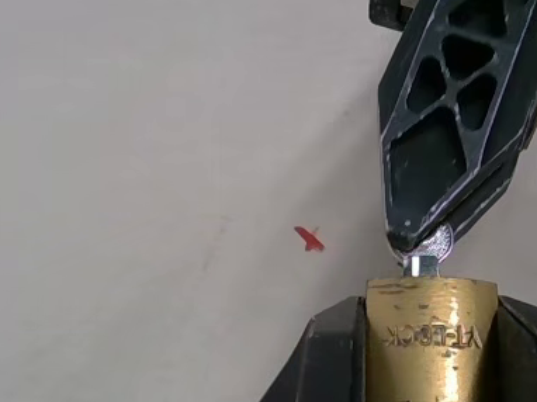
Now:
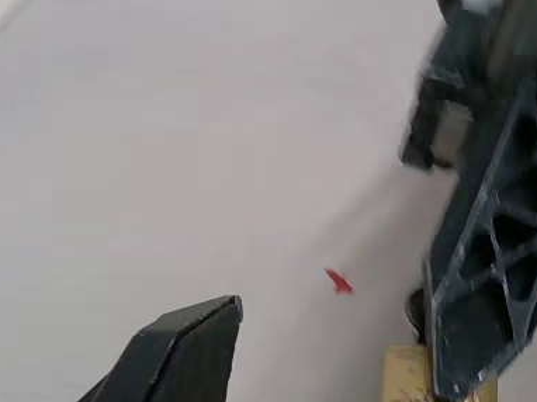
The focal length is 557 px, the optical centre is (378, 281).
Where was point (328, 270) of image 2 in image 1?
[296, 228]
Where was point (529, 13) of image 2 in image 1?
out of view
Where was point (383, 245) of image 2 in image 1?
[351, 195]
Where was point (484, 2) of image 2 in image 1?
out of view
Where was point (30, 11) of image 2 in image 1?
out of view
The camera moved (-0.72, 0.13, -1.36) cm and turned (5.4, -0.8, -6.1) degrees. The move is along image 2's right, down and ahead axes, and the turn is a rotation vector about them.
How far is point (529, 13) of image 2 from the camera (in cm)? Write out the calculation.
In image 1: out of view, so can't triangulate
Estimated depth: about 11.1 cm
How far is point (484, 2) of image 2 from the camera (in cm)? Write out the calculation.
In image 1: out of view, so can't triangulate
Estimated depth: about 13.9 cm
